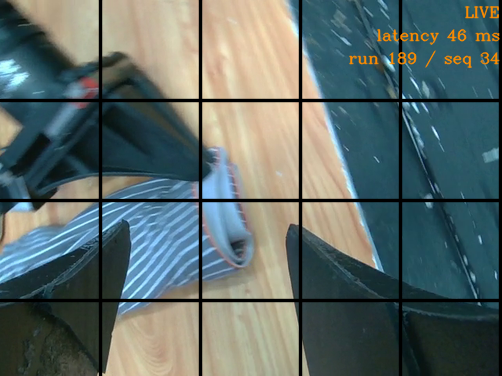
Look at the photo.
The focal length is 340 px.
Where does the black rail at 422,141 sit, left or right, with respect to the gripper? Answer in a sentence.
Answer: With respect to the fingers, the black rail at 422,141 is located on the right.
